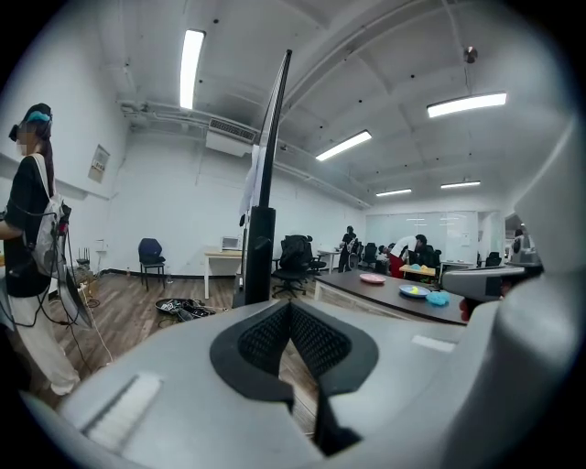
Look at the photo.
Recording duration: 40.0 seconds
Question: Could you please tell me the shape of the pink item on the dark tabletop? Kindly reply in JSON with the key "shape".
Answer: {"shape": "round"}

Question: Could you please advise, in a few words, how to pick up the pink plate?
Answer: Grip its rim gently, keeping it level.

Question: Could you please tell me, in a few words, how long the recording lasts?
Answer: 40.0 seconds

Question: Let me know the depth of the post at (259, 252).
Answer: Around 0.19 m.

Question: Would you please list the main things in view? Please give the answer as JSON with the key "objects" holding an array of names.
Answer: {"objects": ["gripper jaws", "people", "chairs", "tables", "plates", "ceiling lights", "backpack", "cables", "glass partition"]}

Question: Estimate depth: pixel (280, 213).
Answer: Around 3.77 m.

